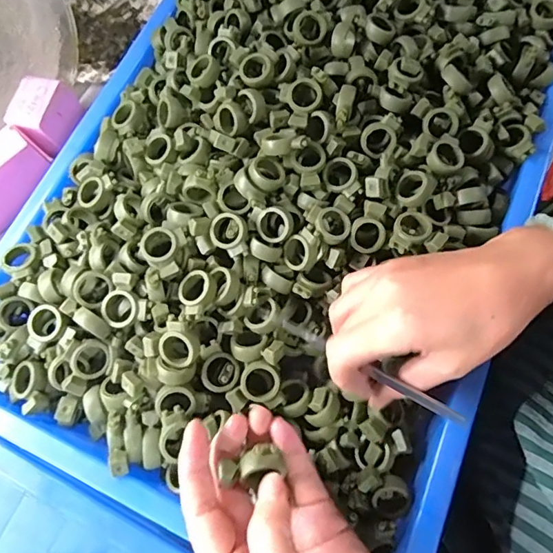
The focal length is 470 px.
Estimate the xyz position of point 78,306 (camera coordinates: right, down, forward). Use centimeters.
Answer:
(-13.9, 2.0, 33.8)

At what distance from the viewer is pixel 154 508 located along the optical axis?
0.316 metres

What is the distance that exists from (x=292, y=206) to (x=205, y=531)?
0.691 ft

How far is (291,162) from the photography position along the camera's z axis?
0.344 meters

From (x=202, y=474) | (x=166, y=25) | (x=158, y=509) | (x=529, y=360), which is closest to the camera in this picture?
(x=202, y=474)

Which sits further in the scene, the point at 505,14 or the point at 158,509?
the point at 505,14

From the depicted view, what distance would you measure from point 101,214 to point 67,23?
23.6 cm

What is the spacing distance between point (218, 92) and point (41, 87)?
0.632ft

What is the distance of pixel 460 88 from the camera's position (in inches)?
13.76

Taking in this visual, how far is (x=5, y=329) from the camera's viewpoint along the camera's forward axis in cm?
35.8

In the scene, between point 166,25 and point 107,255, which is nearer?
point 107,255

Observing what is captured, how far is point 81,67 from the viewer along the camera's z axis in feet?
1.637

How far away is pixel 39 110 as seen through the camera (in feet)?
1.397

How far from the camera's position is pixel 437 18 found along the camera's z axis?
0.380m

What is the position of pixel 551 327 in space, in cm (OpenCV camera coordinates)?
(20.9, 3.8, 35.2)

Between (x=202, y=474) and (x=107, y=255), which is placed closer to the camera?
(x=202, y=474)

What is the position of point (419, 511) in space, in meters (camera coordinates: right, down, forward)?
(0.089, 0.144, 0.299)

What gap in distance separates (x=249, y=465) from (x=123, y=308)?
0.147 m

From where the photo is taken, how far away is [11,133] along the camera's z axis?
0.419 metres

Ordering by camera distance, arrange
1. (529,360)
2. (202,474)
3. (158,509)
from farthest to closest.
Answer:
(529,360) → (158,509) → (202,474)

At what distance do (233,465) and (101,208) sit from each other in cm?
22.2

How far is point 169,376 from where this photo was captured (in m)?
0.320

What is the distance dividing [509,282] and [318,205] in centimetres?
13.8
